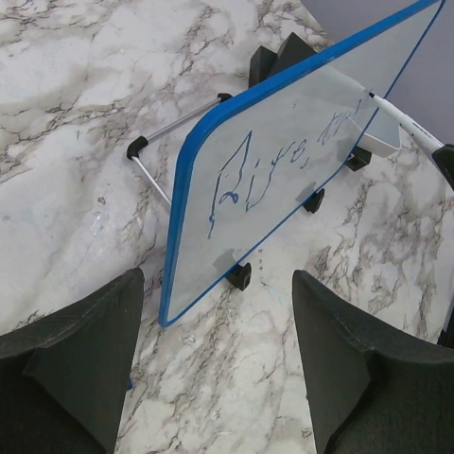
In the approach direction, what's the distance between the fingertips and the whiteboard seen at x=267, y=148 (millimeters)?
89
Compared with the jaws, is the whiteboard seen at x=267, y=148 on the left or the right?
right
